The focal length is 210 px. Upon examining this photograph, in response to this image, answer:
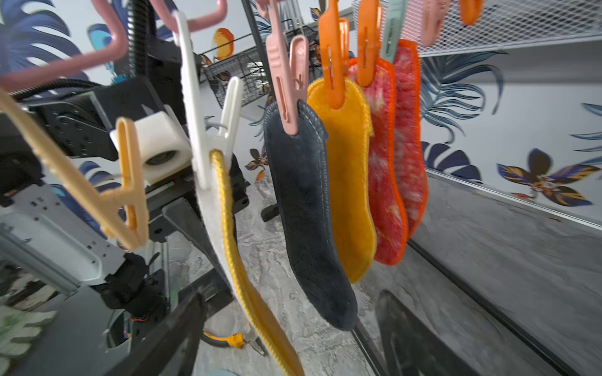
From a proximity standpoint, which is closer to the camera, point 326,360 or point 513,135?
point 326,360

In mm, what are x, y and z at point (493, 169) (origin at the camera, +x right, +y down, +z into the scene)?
(461, -30, 478)

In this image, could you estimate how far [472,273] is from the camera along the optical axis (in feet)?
1.19

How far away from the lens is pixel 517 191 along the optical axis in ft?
1.50

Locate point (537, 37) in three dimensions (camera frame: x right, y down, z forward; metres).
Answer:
(0.288, -0.160, 0.246)

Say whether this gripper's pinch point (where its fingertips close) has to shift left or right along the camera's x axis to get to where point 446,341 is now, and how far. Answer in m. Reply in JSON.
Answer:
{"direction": "right", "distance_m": 0.226}

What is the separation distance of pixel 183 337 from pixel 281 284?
409 millimetres

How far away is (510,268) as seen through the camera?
0.35 metres

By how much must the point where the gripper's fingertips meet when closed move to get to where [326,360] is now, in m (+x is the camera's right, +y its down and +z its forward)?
(0.055, 0.210, 0.238)

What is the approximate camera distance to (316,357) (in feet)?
1.11

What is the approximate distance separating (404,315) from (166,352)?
81 mm

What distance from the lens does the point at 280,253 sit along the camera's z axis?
0.52m

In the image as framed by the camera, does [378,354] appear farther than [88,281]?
No

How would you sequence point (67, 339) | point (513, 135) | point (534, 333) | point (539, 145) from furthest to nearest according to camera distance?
point (67, 339), point (513, 135), point (539, 145), point (534, 333)

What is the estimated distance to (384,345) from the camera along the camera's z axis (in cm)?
8.9

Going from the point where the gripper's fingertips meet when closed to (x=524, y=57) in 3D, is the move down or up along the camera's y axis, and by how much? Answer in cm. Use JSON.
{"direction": "up", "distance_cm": 25.3}

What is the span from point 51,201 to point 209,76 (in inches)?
18.91

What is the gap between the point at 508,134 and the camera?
0.43 meters

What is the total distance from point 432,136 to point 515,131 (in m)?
0.16

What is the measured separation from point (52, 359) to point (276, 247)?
56.4 cm

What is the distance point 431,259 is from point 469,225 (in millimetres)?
120

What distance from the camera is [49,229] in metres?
0.35

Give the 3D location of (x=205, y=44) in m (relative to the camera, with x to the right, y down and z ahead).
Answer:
(-0.261, -0.394, 0.638)

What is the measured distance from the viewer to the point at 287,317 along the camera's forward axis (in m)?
0.40

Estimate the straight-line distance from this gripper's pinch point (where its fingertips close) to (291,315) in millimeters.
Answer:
358

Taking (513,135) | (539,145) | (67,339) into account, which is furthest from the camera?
(67,339)

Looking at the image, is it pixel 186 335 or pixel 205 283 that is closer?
pixel 186 335
